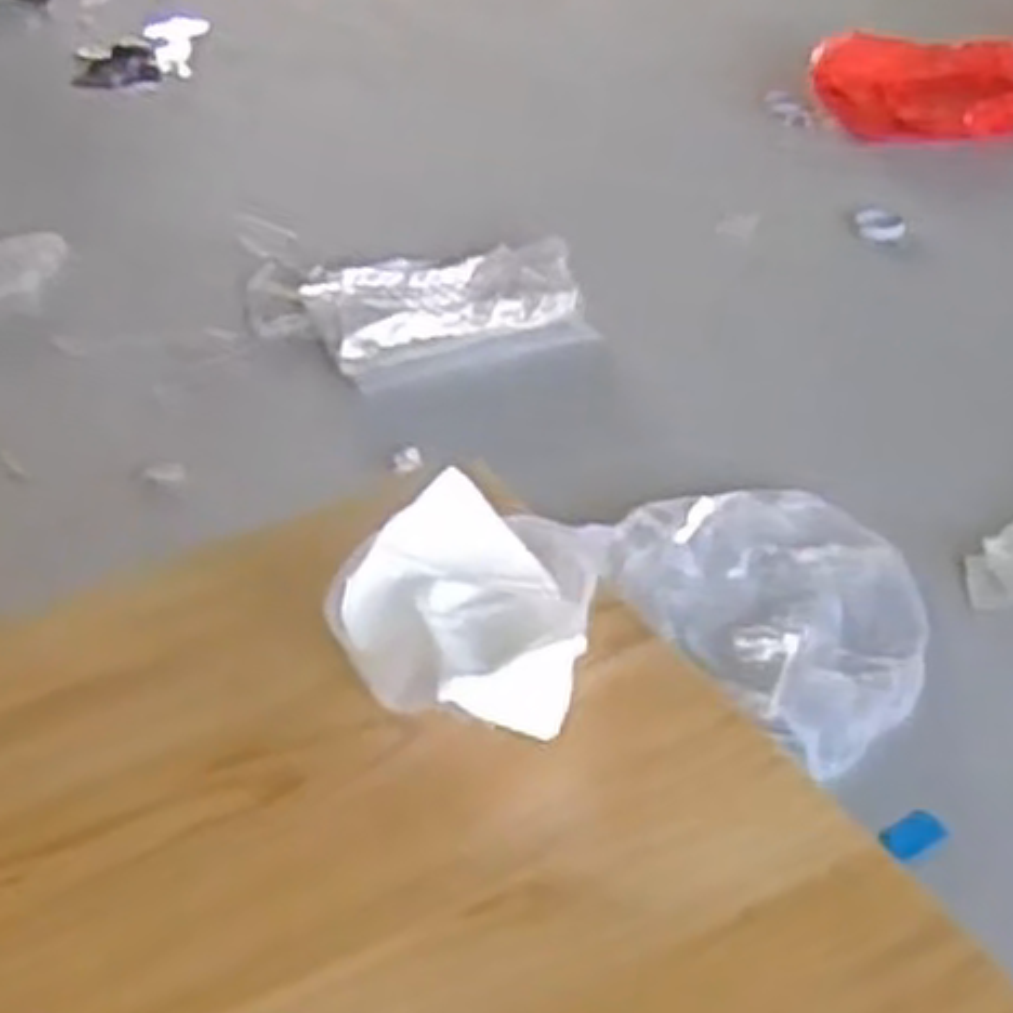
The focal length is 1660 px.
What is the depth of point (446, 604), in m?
0.96
